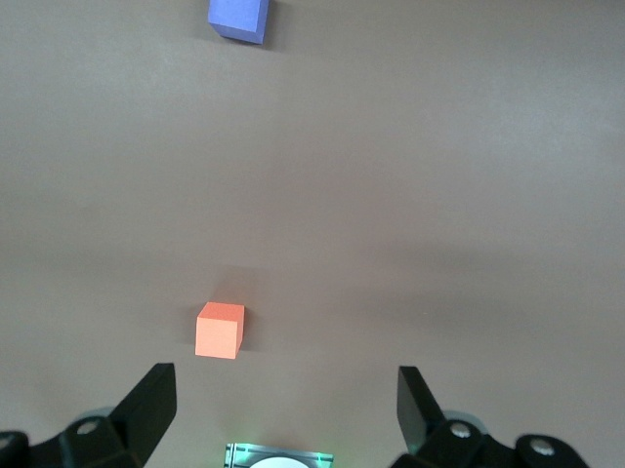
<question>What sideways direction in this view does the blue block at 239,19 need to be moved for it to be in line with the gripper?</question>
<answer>right</answer>
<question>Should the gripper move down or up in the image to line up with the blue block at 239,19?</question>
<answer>up</answer>
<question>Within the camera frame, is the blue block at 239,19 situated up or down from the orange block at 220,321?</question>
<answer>up</answer>
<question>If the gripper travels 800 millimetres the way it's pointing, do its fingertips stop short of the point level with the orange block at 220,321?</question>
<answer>no</answer>
